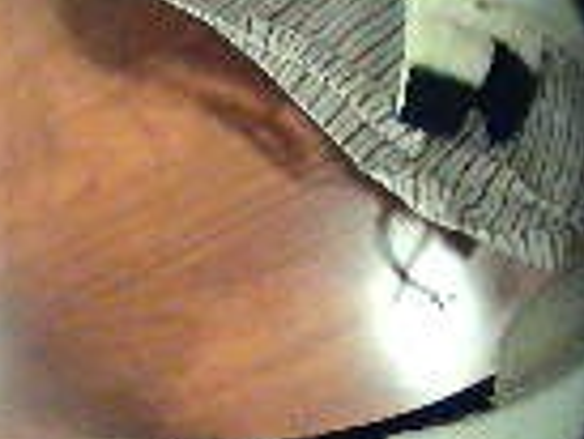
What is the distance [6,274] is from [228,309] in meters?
0.147

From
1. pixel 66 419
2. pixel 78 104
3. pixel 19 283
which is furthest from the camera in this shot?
pixel 66 419

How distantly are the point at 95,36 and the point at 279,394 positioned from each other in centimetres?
20.6

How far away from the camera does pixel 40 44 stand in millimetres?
110

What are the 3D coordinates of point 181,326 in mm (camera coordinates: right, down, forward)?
(-53, 57, 164)

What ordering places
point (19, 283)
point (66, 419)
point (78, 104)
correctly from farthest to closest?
1. point (66, 419)
2. point (19, 283)
3. point (78, 104)

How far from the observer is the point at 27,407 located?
0.637ft

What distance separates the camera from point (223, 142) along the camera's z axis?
13.6 cm

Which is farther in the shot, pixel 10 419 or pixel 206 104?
pixel 10 419

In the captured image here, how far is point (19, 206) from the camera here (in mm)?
134

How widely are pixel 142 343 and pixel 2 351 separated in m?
0.141

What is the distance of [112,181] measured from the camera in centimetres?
13.6

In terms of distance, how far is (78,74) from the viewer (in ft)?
0.386

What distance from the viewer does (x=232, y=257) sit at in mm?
153

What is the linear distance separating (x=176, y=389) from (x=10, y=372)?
156 mm

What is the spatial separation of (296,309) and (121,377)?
119mm

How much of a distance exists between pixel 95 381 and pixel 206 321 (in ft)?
0.331

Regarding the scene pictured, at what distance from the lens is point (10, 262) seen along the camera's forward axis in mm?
145

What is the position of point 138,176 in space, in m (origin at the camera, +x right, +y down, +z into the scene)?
(-0.066, -0.020, 0.137)

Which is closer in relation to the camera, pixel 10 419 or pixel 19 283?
pixel 19 283

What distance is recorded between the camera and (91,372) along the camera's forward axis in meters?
0.176

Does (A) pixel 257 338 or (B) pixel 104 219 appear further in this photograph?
(A) pixel 257 338

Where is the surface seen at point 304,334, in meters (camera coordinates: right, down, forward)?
(0.010, 0.055, 0.169)
